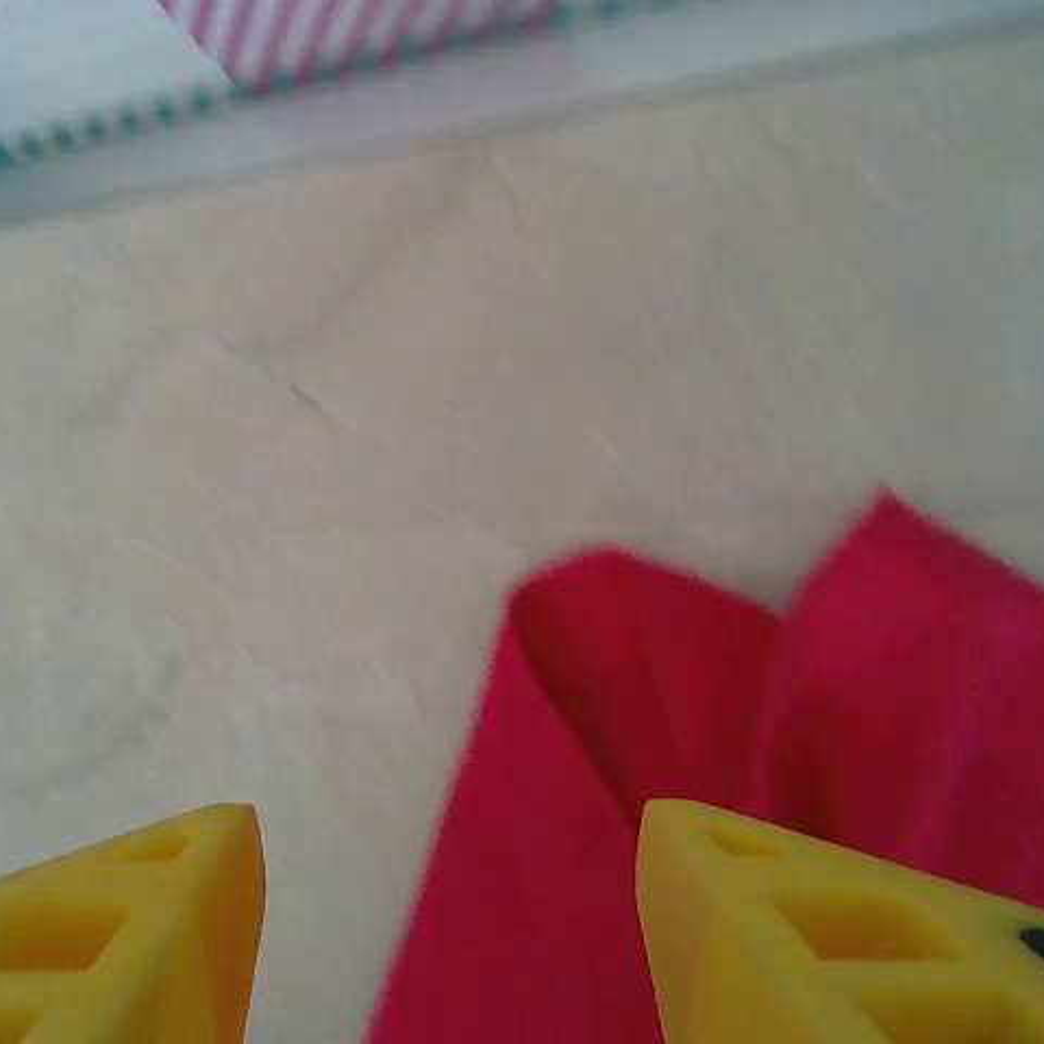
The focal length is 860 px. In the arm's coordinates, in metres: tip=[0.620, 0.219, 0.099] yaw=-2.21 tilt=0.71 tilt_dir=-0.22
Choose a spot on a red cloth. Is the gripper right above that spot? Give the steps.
Red cloth: pixel (934, 718)
Spot straight below the gripper: (578, 775)
Offset right in the picture ≈ 0.059 m
Offset up in the picture ≈ 0.011 m
Picture right, in the arm's axes = (cos(yaw), sin(yaw)) = (cos(-2.21), sin(-2.21)) = (-0.597, -0.803)
Picture up, in the arm's axes = (-sin(yaw), cos(yaw)) = (0.803, -0.597)
Move = offset right × picture right + offset up × picture up = 0.059 × (-0.597, -0.803) + 0.011 × (0.803, -0.597) = (-0.026, -0.054) m
Goal = tip + move = (0.620, 0.219) + (-0.026, -0.054) = (0.594, 0.165) m
Length of the move = √((-0.026)² + (-0.054)²) = 0.060 m
Lined up (within 0.02 m)? 0.060 ≥ 0.02, so no
